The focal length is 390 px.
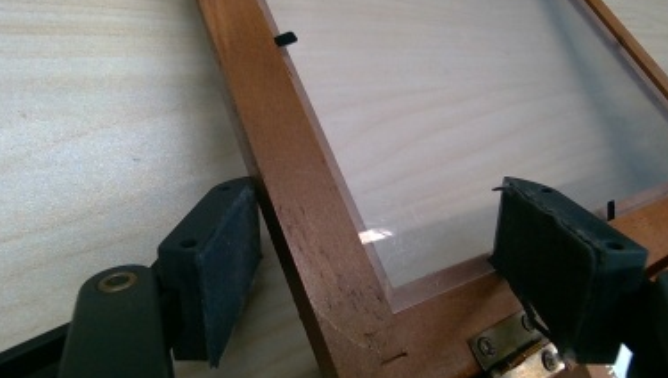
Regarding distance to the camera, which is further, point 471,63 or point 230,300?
point 471,63

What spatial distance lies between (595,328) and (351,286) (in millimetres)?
44

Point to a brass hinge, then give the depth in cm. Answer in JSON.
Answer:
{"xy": [510, 353], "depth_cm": 8.6}

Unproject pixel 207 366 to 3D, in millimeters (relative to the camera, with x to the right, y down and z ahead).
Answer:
(-34, 47, 104)

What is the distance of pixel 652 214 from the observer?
0.133m

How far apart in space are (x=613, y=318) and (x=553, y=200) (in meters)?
0.025

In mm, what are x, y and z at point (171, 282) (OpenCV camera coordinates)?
(-27, 16, 66)

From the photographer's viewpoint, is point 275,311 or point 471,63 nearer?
point 275,311

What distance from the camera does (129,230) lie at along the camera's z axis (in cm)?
10.6

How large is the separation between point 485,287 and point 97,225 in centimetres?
9.8

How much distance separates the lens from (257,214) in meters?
0.091

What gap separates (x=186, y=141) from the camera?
0.121m

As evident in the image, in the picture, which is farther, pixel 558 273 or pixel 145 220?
pixel 145 220

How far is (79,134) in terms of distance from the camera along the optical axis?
10.8 cm

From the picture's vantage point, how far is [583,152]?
22.0cm

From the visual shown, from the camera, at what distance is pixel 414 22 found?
7.44 inches

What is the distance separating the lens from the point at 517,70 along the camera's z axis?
8.59 inches

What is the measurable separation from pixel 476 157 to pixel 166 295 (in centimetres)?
14.9
